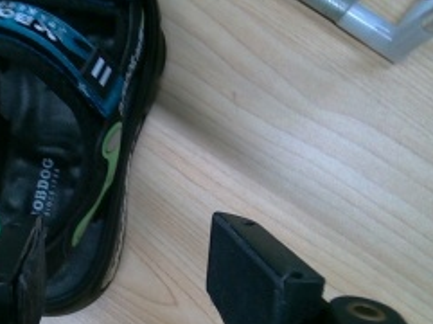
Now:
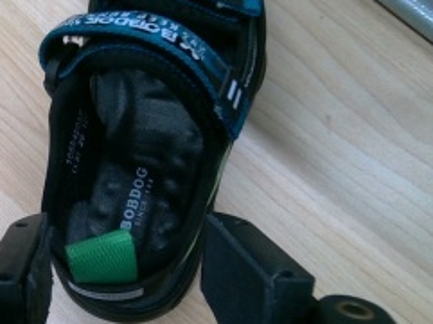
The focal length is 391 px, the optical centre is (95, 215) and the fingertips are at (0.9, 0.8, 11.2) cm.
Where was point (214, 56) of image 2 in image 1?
[77, 37]
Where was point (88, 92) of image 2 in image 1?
out of view
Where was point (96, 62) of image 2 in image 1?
out of view
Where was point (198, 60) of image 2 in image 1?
[55, 40]
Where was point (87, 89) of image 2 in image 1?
out of view
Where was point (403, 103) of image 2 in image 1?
[302, 74]
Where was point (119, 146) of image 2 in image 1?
[25, 140]
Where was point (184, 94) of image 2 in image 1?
[47, 76]
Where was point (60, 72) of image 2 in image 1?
out of view
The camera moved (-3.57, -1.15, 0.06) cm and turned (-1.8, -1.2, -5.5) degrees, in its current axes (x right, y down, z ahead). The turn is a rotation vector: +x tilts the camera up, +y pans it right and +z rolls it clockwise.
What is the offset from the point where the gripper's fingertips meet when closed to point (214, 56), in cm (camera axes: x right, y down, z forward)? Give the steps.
In image 1: (77, 37)
Lens distortion: small
Corrected for the turn = (77, 37) rotated by (1.8, 1.2, 5.5) degrees = (103, 21)
Disparity in x = 103 − 214 = -111 px
Pixels from centre = 103 − 95 = 8 px
Depth = (focal length × move right − pixels from centre × move ahead) / disparity = (391 × (-3.57) − 8 × 0.06) / (-111) = (-1395.87 − 0.48) / (-111) = -1396.35 / (-111) = 12.6 cm
Right of the camera = (x − centre x) × depth / focal length = (214 − 95) × 12.6 / 391 = 3.8 cm
Down from the camera = (y − centre y) × depth / focal length = (56 − 215) × 12.6 / 391 = -5.1 cm
Offset = (right, down, depth) − fingertips = (3.8, -5.1, 12.6) − (0.9, 0.8, 11.2) = (2.9, -5.9, 1.4) cm
Between the fingers? no
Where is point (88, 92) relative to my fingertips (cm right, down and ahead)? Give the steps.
In image 1: out of view, so can't triangulate
Estimated depth ≈ 15.5 cm
Right of the camera = (x − centre x) × depth / focal length = (88 − 95) × 15.5 / 391 = -0.3 cm
Down from the camera = (y − centre y) × depth / focal length = (92 − 215) × 15.5 / 391 = -4.9 cm
Offset = (right, down, depth) − fingertips = (-0.3, -4.9, 15.5) − (0.9, 0.8, 11.2) = (-1.2, -5.7, 4.3) cm
Between the fingers? no
